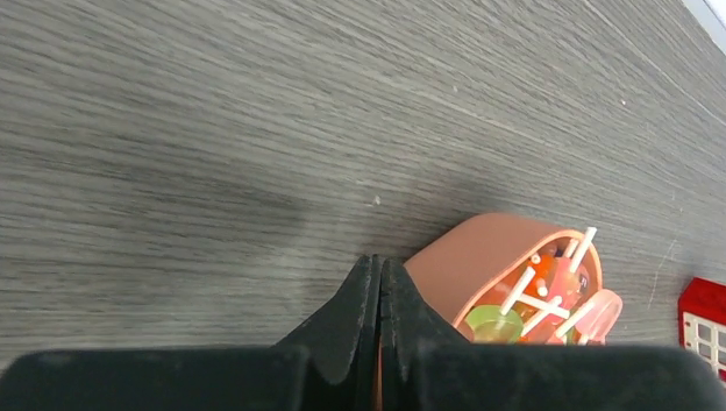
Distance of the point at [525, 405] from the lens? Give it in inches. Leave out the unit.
1.2
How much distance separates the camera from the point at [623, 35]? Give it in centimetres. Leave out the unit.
25.5
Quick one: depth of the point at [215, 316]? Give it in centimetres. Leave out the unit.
15.5
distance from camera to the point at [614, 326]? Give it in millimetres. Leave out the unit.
324
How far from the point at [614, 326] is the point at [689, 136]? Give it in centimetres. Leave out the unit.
13.9
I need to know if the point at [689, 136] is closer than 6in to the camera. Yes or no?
No
